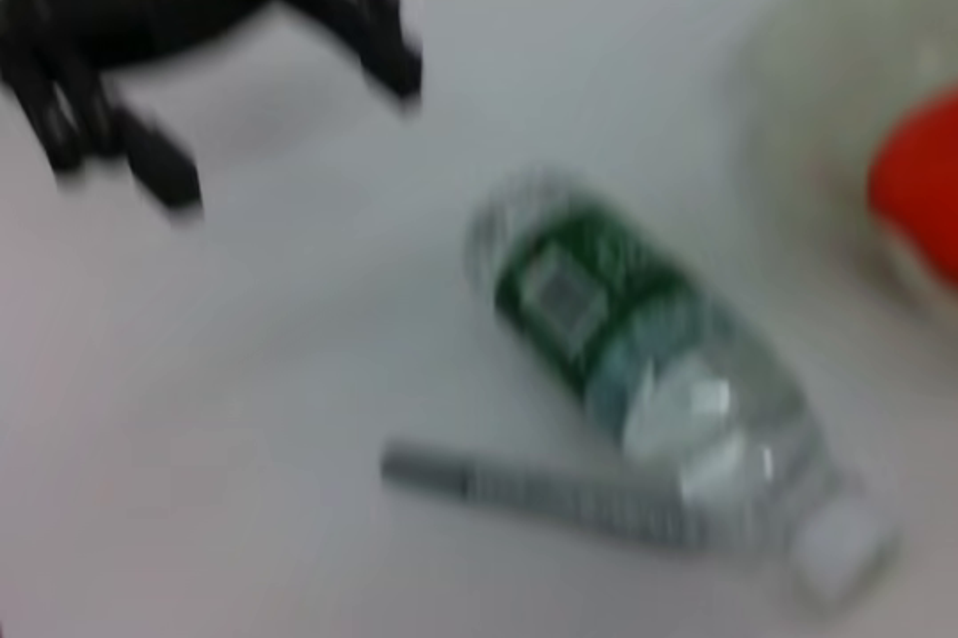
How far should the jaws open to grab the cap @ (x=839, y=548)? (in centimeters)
3.0 cm.
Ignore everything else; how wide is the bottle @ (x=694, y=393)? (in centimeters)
5.5 cm.
